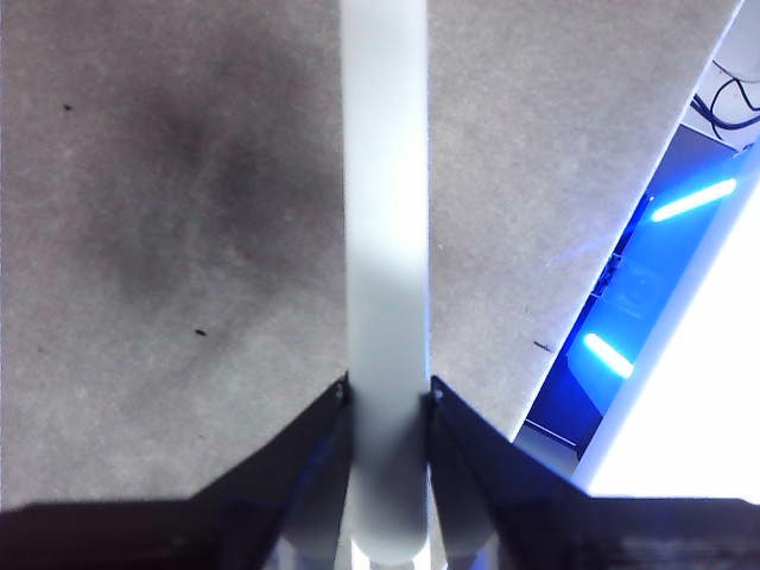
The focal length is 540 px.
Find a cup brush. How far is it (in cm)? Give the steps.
Location: (386, 238)
Endpoints: (345, 285), (427, 284)
Span in the image = √((427 − 345)² + (285 − 284)²) = 82 px
True span ≈ 1.7 cm
Distance from the camera = focal length × true span ÷ span in the image = 540 × 1.7 ÷ 82 = 11.2 cm
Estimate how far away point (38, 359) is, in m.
0.258
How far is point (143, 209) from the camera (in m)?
0.249
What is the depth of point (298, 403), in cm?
24.9
